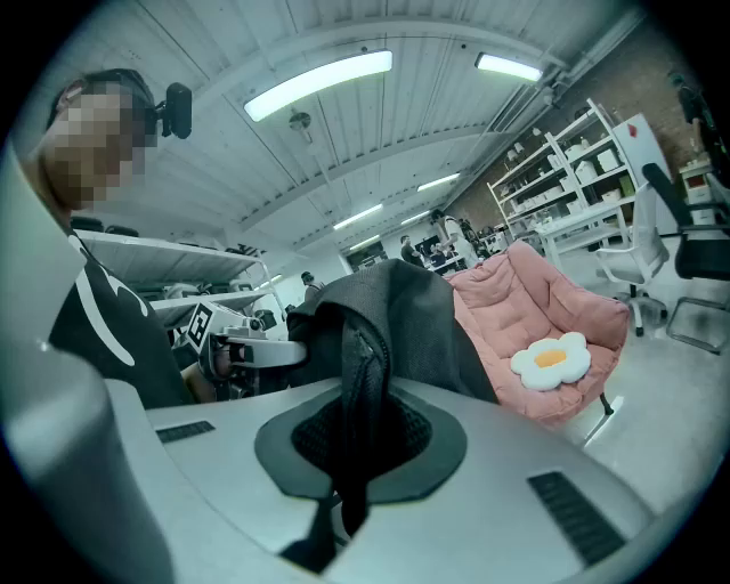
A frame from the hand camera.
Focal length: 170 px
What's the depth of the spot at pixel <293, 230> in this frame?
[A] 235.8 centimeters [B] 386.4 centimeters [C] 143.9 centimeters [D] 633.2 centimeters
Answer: [B]
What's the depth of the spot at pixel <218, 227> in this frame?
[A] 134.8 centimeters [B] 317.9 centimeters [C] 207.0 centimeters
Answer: [C]
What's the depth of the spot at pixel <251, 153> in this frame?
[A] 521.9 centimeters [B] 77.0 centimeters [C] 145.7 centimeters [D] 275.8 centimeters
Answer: [C]
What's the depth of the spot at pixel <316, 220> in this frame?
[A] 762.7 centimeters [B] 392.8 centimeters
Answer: [B]
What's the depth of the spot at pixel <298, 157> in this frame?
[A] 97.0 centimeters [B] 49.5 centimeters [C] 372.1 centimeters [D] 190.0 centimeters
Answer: [D]
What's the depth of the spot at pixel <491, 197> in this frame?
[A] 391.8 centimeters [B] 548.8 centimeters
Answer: [A]
